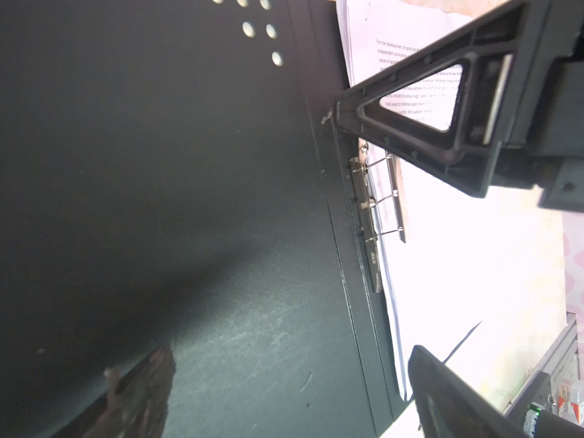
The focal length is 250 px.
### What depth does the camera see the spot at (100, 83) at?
Seen from the camera, the spot at (100, 83) lies at a depth of 10.3 cm.

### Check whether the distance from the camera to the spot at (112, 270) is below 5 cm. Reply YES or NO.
NO

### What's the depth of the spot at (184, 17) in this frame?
The estimated depth of the spot at (184, 17) from the camera is 12.2 cm.

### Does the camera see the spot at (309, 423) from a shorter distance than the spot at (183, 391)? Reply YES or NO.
NO

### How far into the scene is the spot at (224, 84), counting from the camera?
In camera coordinates, the spot at (224, 84) has a depth of 13.2 cm.

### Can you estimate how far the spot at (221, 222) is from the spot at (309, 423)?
The segment joining the spot at (309, 423) and the spot at (221, 222) has a length of 13.6 cm.

